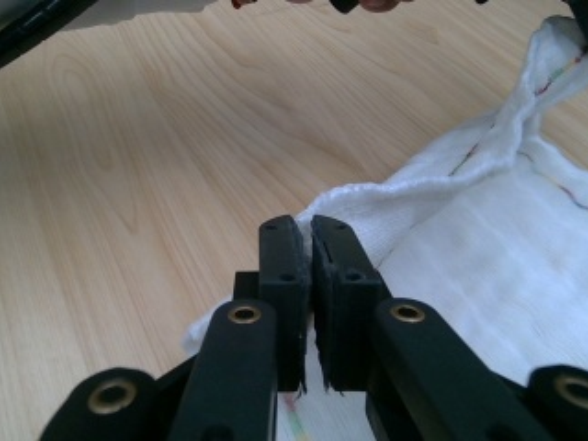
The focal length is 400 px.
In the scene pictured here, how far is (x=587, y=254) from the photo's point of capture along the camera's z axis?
0.763 ft

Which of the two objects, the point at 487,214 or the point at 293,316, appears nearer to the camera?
the point at 293,316

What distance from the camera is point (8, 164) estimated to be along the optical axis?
22.4 centimetres

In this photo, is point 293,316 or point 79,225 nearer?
point 293,316

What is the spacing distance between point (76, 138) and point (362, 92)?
201 millimetres

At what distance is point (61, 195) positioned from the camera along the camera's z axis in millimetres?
216

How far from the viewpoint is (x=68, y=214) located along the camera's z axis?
21.0cm

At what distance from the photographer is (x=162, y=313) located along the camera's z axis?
186 mm

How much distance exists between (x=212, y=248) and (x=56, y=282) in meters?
0.078

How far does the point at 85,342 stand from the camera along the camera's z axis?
17.4 cm

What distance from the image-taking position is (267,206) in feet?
0.753

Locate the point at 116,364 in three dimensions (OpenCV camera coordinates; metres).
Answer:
(-0.078, 0.064, 0.171)

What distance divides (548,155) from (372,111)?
0.384ft

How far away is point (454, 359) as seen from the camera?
59 mm

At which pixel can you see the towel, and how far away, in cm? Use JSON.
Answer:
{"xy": [524, 258], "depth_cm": 22.7}

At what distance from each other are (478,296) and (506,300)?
1.4 centimetres

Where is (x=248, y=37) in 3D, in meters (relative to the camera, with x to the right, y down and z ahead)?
(-0.037, -0.150, 0.325)

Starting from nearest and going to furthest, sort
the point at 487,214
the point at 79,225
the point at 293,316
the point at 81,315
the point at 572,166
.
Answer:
the point at 293,316 < the point at 81,315 < the point at 79,225 < the point at 487,214 < the point at 572,166
